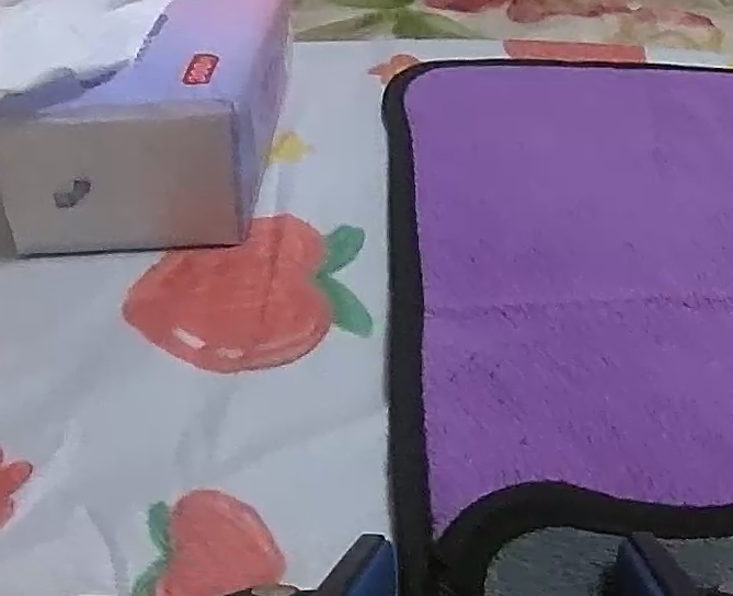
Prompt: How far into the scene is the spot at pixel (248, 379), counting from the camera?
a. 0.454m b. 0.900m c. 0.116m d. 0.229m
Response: d

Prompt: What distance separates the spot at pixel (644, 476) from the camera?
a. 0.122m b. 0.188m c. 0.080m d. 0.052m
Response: b

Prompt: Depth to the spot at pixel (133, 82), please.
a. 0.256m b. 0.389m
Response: a

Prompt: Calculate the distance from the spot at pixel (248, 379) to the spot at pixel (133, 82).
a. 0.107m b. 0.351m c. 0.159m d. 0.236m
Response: a

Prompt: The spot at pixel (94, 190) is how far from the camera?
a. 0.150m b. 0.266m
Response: b

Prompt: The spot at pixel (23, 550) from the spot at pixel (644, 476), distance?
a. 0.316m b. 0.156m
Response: b

